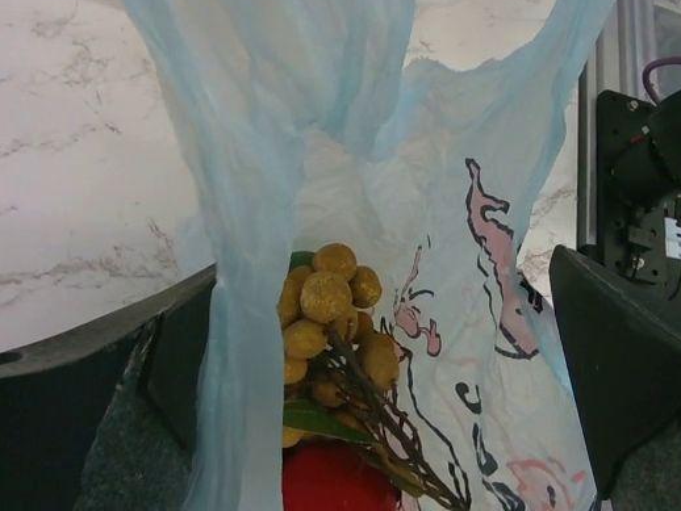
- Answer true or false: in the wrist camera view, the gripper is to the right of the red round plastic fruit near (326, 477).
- True
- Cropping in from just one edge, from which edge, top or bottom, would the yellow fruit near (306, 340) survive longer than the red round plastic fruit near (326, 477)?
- Bottom
